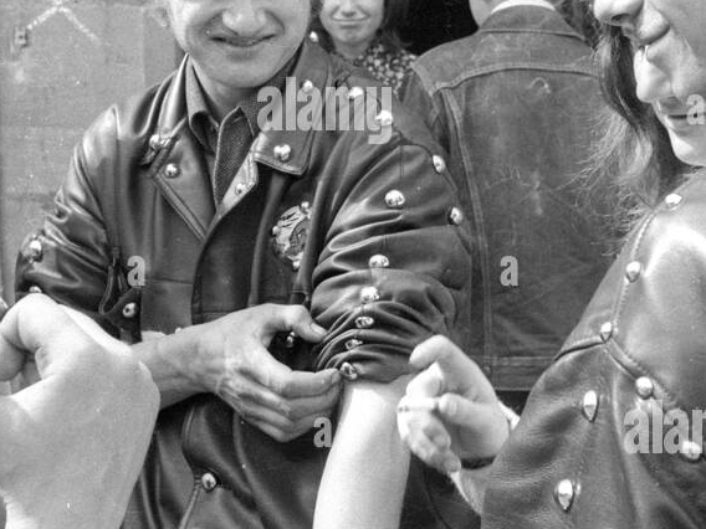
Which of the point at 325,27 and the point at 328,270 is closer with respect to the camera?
the point at 328,270

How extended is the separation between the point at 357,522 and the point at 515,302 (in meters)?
1.99

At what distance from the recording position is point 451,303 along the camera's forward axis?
92.6 inches

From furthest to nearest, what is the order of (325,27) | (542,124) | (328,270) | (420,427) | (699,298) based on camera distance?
(325,27) → (542,124) → (328,270) → (420,427) → (699,298)

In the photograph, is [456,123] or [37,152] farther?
[37,152]

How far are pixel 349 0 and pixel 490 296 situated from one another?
1034 millimetres

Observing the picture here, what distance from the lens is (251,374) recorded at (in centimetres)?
226

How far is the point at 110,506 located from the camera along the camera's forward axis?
1574 millimetres

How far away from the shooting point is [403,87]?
4.33 metres

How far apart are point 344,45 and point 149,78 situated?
69cm

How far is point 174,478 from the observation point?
7.72ft

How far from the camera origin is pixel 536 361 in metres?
4.14

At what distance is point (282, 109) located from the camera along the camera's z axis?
2430 mm

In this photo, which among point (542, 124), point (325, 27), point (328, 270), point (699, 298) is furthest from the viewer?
point (325, 27)

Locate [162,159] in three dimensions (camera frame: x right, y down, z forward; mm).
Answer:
(-272, -150, 2448)

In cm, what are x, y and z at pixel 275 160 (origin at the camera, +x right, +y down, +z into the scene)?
(-11, -14, 237)

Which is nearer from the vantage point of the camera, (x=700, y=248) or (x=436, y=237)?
(x=700, y=248)

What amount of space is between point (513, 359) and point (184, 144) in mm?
1865

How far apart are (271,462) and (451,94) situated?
78.0 inches

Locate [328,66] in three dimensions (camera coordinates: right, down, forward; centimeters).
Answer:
(-4, -29, 248)

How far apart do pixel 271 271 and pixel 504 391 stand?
6.33 feet

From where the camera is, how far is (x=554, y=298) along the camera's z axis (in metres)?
4.13

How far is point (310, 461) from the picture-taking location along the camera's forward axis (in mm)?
2324
